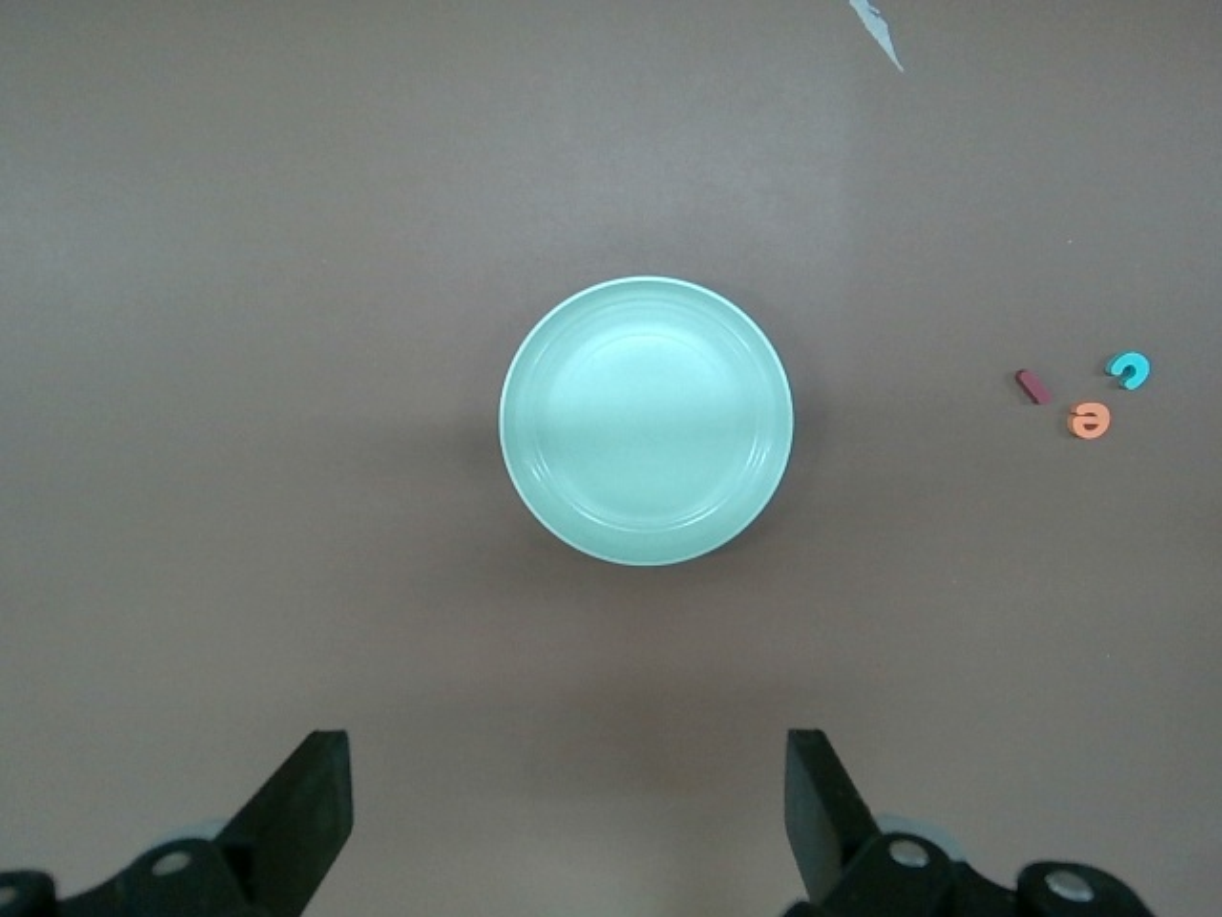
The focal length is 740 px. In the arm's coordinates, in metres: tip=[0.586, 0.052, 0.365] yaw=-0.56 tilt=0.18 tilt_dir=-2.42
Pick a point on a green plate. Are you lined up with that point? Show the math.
Green plate: at (650, 423)
Where the gripper would land: (628, 421)
Gap right in the image ≈ 0.015 m
Gap up in the image ≈ -0.001 m
Image right, in the arm's axes = (cos(yaw), sin(yaw)) = (cos(-0.56), sin(-0.56)) = (0.847, -0.531)
Image up, in the arm's axes = (-sin(yaw), cos(yaw)) = (0.531, 0.847)
Move = gap right × image right + gap up × image up = 0.015 × (0.847, -0.531) + (-0.001) × (0.531, 0.847) = (0.012, -0.009) m
Target = tip + move = (0.586, 0.052) + (0.012, -0.009) = (0.598, 0.043) m
Distance to move = √(0.012² + (-0.009)²) = 0.015 m
Lined up (within 0.02 m)? 0.015 < 0.02, so yes
